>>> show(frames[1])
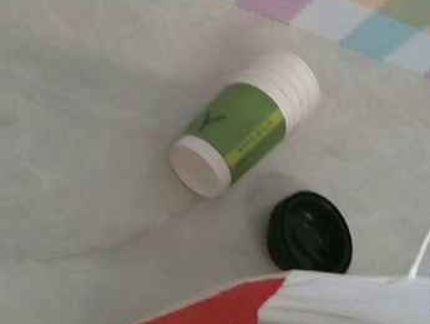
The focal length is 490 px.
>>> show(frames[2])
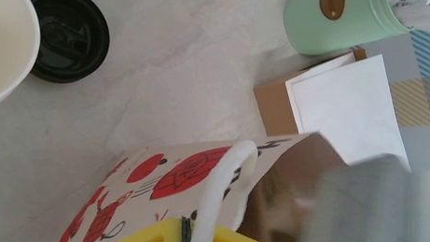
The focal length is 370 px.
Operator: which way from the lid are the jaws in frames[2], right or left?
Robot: Right
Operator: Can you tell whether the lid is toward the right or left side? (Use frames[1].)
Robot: Right
